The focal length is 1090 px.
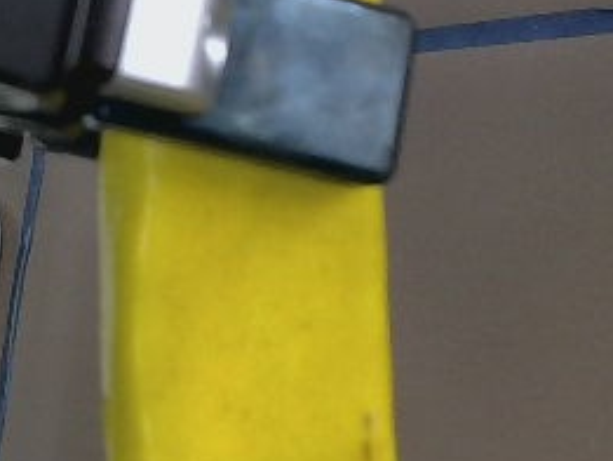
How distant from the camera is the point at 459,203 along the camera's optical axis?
413 millimetres

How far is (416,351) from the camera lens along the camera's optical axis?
16.27 inches

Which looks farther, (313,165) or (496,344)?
(496,344)

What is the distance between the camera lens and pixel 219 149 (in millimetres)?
110

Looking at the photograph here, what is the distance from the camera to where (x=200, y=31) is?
0.10 metres

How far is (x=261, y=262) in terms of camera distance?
119 millimetres

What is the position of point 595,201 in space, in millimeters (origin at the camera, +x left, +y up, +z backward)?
(-96, 11, -384)

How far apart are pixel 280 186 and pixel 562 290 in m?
0.28

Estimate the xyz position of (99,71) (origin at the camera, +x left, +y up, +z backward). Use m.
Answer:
(0.018, 0.014, -0.096)

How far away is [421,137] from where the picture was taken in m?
0.43

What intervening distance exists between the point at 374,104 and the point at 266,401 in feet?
0.11

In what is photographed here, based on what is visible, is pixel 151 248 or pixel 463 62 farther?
pixel 463 62

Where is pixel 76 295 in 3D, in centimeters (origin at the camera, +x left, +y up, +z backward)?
(11.0, -3.1, -51.7)

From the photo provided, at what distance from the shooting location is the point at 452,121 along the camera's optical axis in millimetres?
419

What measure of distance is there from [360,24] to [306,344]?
0.04 meters

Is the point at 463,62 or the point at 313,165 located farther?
the point at 463,62

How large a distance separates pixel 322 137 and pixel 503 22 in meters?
0.32

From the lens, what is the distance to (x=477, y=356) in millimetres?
400

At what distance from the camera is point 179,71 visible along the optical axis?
0.10 m
